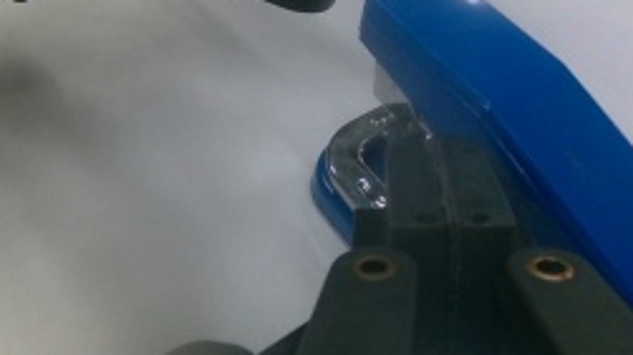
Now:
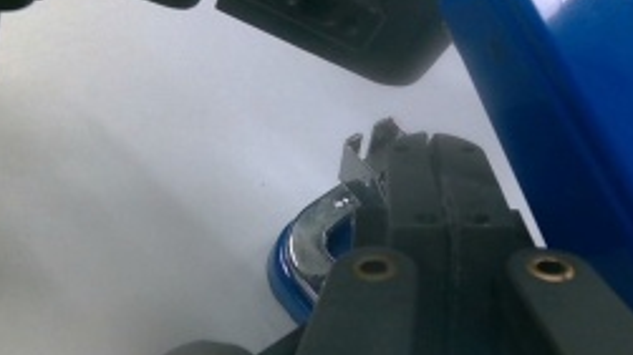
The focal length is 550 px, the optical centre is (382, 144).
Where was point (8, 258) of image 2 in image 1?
[93, 169]
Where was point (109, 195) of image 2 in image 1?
[178, 122]
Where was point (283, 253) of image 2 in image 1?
[324, 166]
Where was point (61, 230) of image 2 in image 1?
[137, 149]
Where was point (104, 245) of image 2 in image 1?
[172, 162]
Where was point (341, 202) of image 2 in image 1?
[379, 121]
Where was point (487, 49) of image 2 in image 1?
moved
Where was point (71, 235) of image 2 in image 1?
[145, 153]
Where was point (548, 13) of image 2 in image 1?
moved
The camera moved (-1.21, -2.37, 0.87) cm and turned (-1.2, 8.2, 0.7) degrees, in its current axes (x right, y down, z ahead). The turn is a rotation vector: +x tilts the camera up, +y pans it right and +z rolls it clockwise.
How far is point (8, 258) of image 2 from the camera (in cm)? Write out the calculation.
Same point in image 1: (93, 169)
Lens distortion: small
Without the rotation = (93, 169) rotated by (1.2, -8.2, -0.7) degrees = (-16, 164)
Disparity in y = 164 - 258 = -94 px
Pixels from centre = 164 - 144 = 20 px
Depth = (focal length × move down - pixels from centre × move ahead) / disparity = (550 × (-2.37) - 20 × 0.87) / (-94) = (-1303.5 - 17.4) / (-94) = -1320.9 / (-94) = 14.1 cm
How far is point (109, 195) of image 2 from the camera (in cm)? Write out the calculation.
Same point in image 1: (178, 122)
Lens distortion: small
Without the rotation = (178, 122) rotated by (1.2, -8.2, -0.7) degrees = (82, 112)
Disparity in y = 112 - 195 = -83 px
Pixels from centre = 112 - 144 = -32 px
Depth = (focal length × move down - pixels from centre × move ahead) / disparity = (550 × (-2.37) - (-32) × 0.87) / (-83) = (-1303.5 - (-27.84)) / (-83) = -1275.66 / (-83) = 15.4 cm
